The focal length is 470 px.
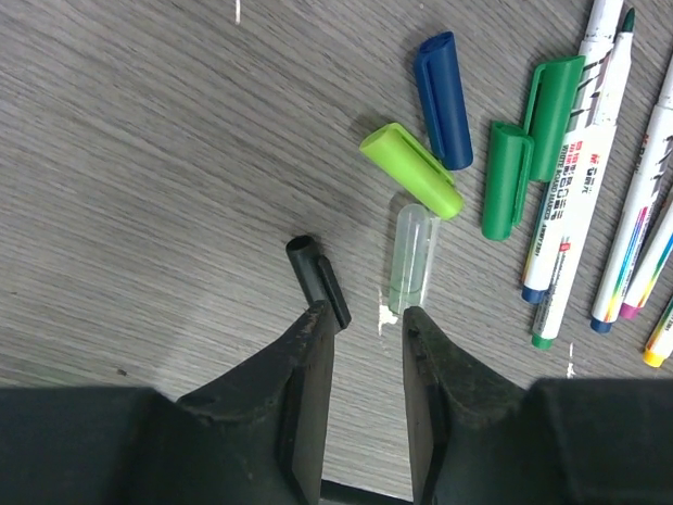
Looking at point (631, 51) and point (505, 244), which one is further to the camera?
point (505, 244)

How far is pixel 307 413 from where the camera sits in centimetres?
9.4

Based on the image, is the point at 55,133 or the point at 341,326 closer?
the point at 55,133

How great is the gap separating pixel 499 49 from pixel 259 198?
92mm

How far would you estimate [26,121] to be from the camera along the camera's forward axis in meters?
0.14

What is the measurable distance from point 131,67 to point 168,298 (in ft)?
0.26

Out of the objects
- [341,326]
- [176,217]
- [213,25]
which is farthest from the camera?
[341,326]

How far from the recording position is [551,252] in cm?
17.6

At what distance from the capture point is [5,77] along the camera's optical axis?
5.38 inches

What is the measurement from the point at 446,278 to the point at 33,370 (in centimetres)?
16.3

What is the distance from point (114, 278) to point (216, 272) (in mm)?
35

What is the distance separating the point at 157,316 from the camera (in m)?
0.18

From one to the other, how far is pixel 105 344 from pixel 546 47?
18.9 cm

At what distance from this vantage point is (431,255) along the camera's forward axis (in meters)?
0.17

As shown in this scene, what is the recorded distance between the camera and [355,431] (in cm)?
22.4

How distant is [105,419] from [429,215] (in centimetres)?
14.2

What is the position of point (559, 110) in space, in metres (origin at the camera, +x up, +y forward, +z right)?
(0.047, 0.149, 0.073)

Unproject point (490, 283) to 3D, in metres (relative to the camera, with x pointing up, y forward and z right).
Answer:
(-0.013, 0.192, 0.065)

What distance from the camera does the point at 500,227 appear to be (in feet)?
0.55

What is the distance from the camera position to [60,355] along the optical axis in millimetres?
183

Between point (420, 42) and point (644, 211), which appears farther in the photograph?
point (644, 211)

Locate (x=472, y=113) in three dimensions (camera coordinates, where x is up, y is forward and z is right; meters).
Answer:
(0.047, 0.156, 0.046)

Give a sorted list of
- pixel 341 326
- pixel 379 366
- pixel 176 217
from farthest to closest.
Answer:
pixel 379 366, pixel 341 326, pixel 176 217
